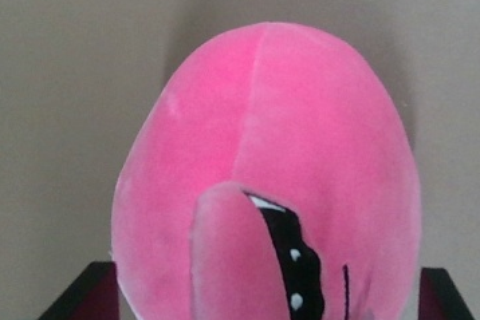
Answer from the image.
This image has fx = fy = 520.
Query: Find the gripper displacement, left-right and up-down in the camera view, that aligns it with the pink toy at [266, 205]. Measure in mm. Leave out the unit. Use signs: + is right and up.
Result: 0, 31
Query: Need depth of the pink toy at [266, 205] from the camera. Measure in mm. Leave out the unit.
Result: 159
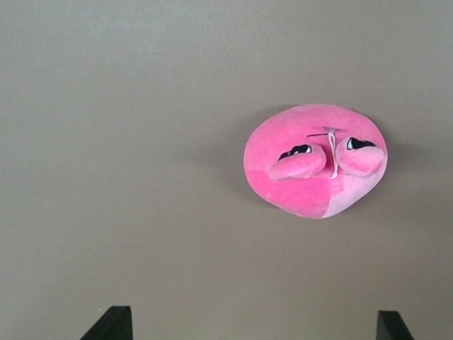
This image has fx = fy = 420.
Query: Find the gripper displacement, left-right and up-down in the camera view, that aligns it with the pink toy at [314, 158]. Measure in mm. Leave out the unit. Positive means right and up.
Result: 46, 60
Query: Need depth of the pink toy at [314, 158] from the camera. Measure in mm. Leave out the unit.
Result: 439
